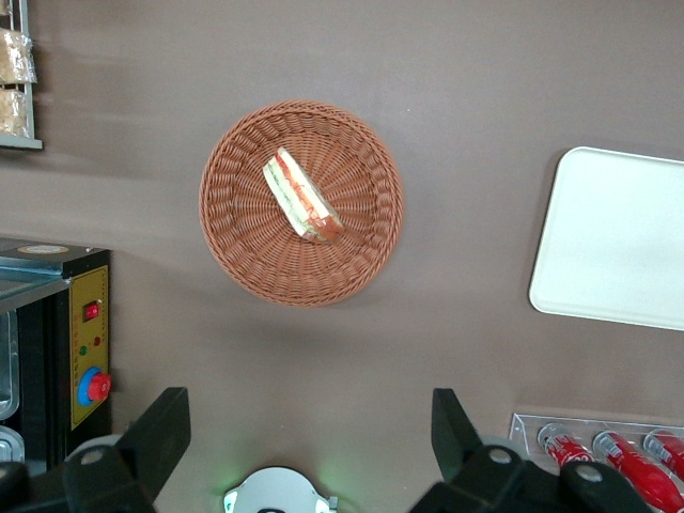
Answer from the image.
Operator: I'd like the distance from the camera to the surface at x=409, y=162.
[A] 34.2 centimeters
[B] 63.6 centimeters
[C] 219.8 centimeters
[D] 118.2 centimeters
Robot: [B] 63.6 centimeters
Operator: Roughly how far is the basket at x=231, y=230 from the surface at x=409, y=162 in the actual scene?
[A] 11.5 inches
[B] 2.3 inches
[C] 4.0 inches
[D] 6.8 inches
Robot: [A] 11.5 inches
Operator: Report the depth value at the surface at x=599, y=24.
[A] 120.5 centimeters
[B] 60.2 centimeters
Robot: [B] 60.2 centimeters
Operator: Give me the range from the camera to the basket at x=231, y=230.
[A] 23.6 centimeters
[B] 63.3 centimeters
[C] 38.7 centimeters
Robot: [B] 63.3 centimeters
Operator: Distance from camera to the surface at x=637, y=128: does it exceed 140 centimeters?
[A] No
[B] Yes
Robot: [A] No
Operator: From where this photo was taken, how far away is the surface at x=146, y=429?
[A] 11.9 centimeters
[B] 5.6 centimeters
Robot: [A] 11.9 centimeters
